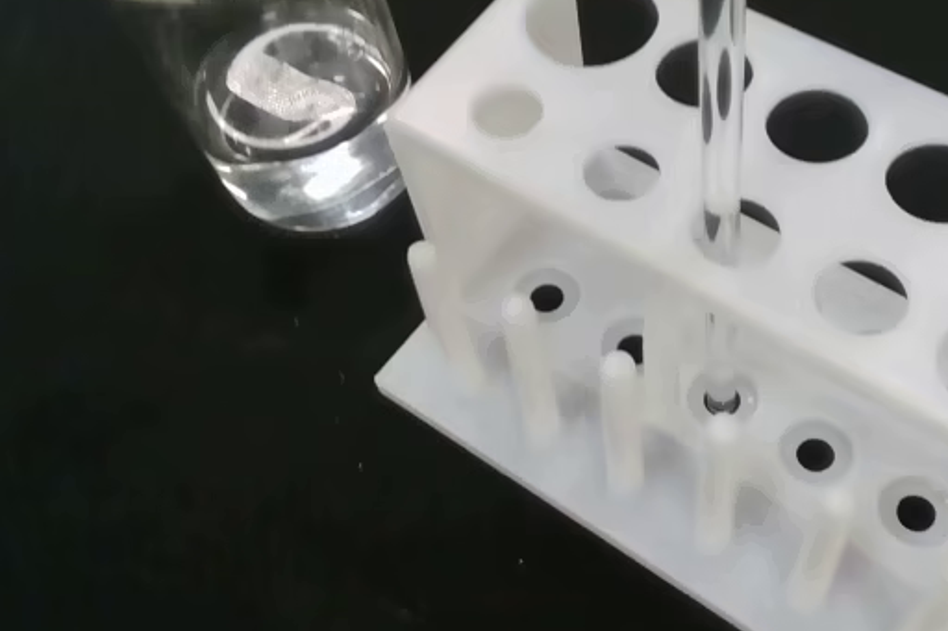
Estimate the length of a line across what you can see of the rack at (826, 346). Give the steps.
Actual size ≈ 13.1 cm
Edge pixels: (711, 607), (939, 94)
Size in the image = √((939 − 711)² + (607 − 94)²) = 561 px
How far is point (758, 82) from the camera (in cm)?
24.8
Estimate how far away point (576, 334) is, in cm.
31.6
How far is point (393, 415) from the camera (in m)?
0.313
